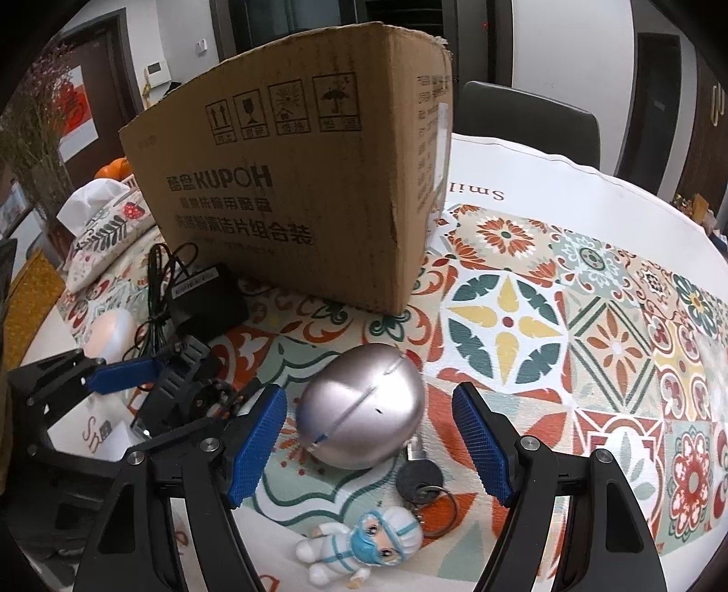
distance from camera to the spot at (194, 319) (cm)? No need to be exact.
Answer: 15 cm
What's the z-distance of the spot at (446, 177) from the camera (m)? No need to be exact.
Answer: 0.20 m
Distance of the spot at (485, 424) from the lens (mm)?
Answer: 83 mm
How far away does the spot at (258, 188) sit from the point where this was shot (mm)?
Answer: 122 mm
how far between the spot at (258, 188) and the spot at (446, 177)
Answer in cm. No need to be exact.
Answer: 15 cm
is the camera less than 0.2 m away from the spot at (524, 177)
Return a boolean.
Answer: False
